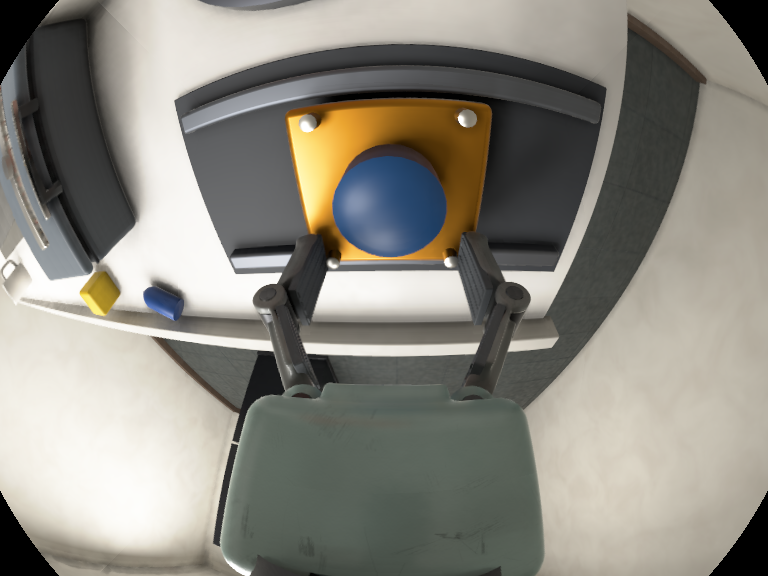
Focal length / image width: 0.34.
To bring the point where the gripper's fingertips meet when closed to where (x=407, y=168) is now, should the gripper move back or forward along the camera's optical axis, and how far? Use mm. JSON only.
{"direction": "back", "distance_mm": 45}

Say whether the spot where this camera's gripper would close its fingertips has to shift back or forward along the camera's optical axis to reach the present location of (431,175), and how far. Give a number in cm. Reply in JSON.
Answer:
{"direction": "back", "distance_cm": 4.3}

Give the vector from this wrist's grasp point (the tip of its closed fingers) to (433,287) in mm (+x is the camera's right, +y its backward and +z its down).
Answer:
(36, -73, 15)

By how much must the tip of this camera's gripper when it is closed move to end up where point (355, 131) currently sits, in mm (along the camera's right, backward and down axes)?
(-16, 35, -54)

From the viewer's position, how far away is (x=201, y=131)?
0.116m

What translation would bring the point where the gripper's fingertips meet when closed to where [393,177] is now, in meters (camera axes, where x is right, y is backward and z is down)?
(0.000, 0.045, -0.026)

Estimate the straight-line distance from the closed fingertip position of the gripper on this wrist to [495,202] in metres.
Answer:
0.079

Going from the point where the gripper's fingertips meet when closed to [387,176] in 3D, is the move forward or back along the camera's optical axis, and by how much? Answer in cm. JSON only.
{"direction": "back", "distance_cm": 4.5}

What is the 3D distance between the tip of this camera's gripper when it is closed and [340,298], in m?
0.098

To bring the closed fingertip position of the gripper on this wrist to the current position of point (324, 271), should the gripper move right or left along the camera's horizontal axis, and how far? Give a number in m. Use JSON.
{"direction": "left", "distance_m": 0.037}

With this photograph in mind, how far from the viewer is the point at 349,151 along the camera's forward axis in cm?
10.7

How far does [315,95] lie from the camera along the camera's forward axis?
0.102m

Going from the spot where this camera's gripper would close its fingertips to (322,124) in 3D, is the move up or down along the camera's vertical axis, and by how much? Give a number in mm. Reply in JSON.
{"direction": "up", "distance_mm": 57}

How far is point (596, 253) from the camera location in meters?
1.213

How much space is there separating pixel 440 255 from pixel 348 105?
9.4 centimetres

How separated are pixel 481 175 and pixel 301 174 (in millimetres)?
87

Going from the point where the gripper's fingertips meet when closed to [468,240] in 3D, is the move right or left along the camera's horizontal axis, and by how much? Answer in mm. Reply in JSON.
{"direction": "right", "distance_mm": 38}

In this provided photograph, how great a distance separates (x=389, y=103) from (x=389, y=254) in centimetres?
6.8

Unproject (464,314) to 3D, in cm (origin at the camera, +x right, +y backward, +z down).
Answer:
(7.3, -23.1, 2.4)

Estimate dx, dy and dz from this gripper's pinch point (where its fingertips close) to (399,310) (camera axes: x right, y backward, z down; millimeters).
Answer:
(10, -94, 35)
